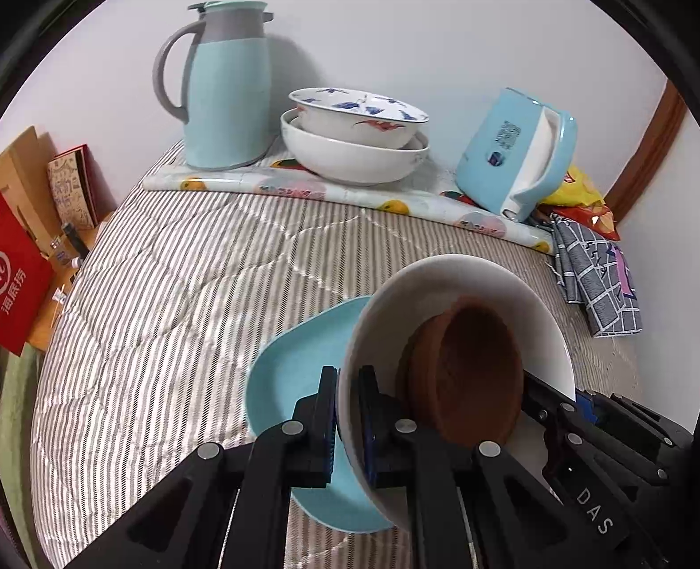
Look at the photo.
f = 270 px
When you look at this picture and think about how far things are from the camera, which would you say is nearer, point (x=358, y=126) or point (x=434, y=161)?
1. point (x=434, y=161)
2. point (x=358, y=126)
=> 2. point (x=358, y=126)
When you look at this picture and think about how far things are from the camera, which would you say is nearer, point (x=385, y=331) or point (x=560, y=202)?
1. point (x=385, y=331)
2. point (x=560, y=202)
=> 1. point (x=385, y=331)
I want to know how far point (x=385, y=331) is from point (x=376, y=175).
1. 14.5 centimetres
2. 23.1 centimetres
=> 2. 23.1 centimetres
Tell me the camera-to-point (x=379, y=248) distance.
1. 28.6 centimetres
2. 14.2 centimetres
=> 1. 28.6 centimetres
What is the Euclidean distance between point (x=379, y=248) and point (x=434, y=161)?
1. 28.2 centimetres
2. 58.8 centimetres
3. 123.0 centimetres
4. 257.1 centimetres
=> 1. 28.2 centimetres
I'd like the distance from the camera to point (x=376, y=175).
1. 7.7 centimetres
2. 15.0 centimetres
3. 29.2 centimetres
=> 3. 29.2 centimetres
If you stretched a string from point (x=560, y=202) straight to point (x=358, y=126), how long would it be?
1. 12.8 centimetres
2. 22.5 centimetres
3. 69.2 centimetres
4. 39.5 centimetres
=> 4. 39.5 centimetres
